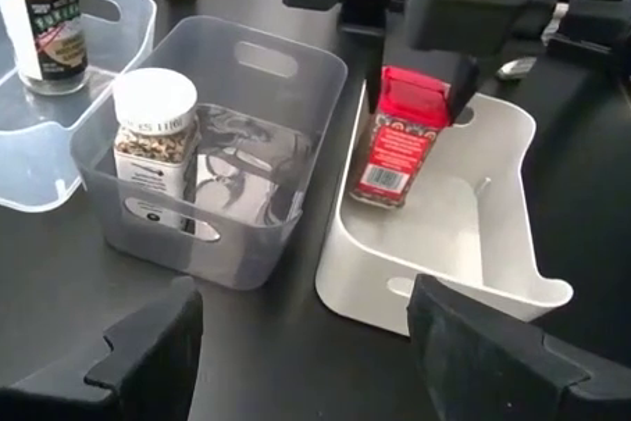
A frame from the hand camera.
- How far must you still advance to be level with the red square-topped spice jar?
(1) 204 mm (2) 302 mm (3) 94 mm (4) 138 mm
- 1
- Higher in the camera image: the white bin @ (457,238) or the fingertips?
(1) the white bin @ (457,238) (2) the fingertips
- 1
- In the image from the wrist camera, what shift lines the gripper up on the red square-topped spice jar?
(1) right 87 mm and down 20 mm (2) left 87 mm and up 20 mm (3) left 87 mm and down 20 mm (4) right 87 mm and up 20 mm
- 4
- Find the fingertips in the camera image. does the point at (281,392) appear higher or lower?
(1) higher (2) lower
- 2
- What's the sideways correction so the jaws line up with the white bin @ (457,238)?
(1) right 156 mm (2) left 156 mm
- 1
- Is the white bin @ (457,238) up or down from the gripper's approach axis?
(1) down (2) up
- 1
